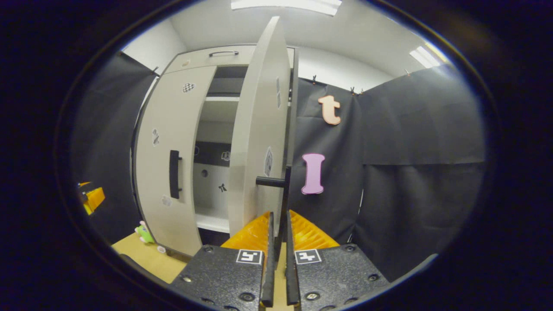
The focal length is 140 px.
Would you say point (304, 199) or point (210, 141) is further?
point (304, 199)

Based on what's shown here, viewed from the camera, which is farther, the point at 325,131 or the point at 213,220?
the point at 325,131

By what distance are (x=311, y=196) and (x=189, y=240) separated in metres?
0.811

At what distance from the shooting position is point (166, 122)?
303 millimetres

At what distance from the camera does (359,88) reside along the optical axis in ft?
3.305

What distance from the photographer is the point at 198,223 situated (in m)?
0.361

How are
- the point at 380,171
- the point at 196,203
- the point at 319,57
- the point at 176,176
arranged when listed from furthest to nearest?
the point at 319,57
the point at 380,171
the point at 196,203
the point at 176,176

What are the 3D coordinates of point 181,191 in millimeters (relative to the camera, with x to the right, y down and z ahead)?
(-274, 104, 317)

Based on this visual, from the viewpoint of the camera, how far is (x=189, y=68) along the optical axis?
1.013 ft

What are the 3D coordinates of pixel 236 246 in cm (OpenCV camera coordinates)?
(-2.7, 6.7, 7.3)

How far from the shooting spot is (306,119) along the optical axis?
0.939 meters

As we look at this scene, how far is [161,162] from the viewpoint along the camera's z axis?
0.990 feet

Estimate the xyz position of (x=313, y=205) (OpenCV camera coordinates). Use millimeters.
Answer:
(255, 384, 924)

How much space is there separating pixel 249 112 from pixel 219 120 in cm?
52.0

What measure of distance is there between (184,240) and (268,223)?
465mm

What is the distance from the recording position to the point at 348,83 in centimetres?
100.8

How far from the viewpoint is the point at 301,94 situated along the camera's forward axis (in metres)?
0.950

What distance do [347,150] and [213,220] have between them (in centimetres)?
98.5

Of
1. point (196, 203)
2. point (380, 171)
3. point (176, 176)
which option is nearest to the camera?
point (176, 176)

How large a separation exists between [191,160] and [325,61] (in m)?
1.498

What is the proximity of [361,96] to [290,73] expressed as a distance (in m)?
0.983

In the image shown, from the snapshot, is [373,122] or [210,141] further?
[373,122]

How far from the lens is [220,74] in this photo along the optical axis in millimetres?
383
